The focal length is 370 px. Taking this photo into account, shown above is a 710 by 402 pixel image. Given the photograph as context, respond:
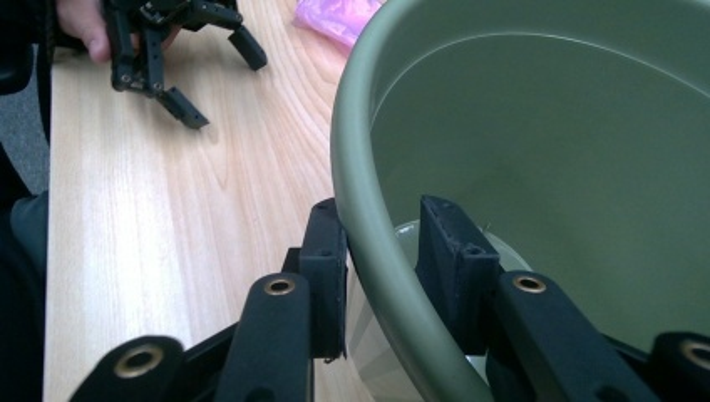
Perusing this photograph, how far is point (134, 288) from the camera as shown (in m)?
0.250

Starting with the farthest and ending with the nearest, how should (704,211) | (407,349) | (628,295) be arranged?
(628,295) → (704,211) → (407,349)

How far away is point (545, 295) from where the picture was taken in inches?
2.54

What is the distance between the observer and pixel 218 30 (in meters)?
0.396

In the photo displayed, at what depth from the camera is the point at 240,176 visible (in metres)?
0.307

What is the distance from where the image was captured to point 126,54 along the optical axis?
271 mm

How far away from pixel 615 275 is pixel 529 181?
70mm

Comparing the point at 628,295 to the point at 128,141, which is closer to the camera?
the point at 628,295

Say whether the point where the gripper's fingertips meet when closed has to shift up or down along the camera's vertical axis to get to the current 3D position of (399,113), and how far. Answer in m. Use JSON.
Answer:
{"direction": "up", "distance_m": 0.050}

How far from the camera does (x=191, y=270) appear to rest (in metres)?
0.262

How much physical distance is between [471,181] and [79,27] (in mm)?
329

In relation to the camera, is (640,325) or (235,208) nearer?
(640,325)

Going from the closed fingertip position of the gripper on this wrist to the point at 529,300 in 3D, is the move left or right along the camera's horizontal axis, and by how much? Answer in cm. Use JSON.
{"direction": "right", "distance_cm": 2.2}

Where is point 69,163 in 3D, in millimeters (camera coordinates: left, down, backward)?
(228, -30, -290)

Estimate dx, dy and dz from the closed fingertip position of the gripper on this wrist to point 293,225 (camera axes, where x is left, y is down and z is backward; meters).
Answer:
(0.057, 0.013, -0.179)

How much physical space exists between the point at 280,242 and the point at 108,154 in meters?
0.163

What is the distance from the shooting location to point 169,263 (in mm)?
262

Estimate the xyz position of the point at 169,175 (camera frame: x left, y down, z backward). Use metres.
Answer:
(0.151, -0.021, -0.298)

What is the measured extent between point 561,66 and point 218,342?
207 mm

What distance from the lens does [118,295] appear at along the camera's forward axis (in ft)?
0.808

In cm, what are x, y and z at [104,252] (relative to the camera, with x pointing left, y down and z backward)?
(17.9, 3.7, -25.9)

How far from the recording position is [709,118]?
0.174 m

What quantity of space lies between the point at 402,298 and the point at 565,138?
0.609ft

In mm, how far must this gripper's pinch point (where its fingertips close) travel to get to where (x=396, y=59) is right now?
74

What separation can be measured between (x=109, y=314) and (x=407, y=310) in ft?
0.813

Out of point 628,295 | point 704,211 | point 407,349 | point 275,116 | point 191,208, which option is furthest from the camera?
point 275,116
